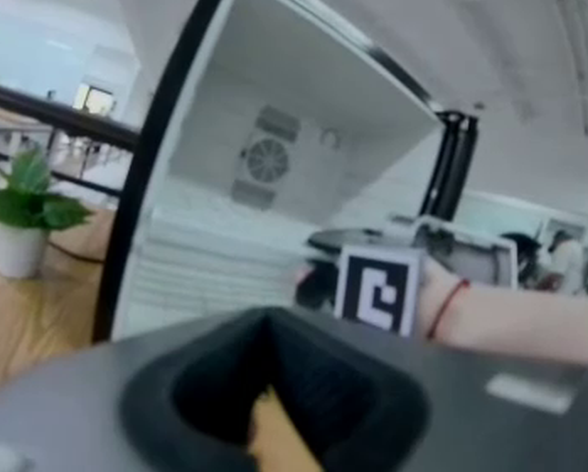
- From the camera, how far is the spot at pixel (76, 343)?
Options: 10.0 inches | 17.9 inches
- 10.0 inches
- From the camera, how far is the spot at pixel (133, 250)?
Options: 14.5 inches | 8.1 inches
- 8.1 inches
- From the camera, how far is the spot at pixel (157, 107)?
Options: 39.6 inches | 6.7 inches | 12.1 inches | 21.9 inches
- 6.7 inches
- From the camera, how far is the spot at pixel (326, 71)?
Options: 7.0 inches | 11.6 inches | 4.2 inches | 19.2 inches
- 11.6 inches
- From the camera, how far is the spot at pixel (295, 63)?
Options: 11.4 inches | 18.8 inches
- 11.4 inches
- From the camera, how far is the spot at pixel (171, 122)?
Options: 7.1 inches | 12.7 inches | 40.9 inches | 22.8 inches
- 7.1 inches
